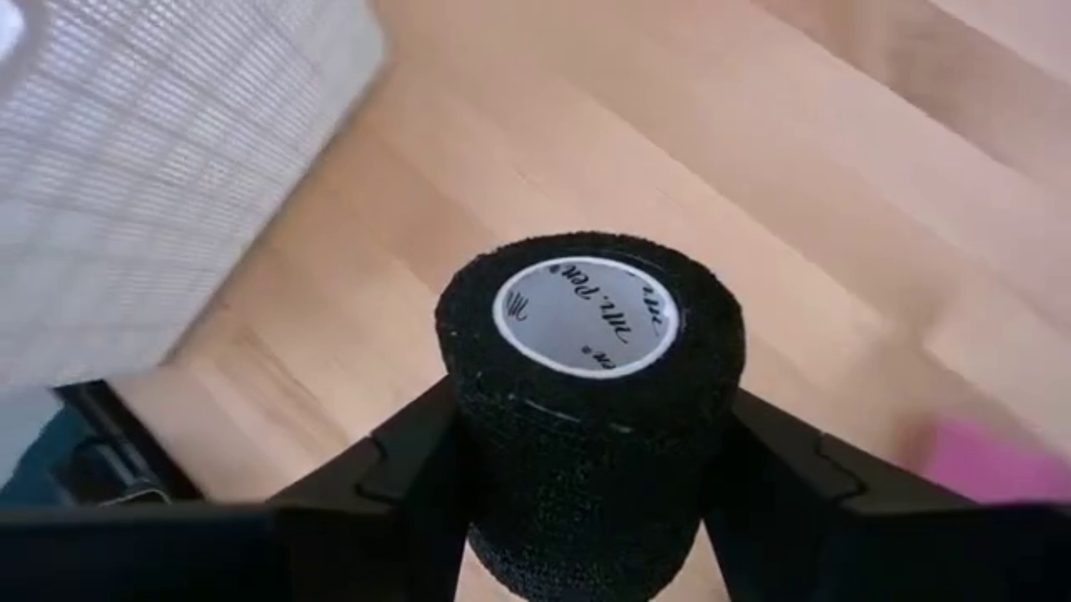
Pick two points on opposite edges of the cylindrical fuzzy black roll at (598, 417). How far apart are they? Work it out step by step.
Actual span: about 3.6 cm
Endpoints: (462, 417), (722, 417)
Apparent span = 722 - 462 = 260 px
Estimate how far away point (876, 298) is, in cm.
26.6
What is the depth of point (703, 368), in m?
0.075
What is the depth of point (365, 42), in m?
0.280
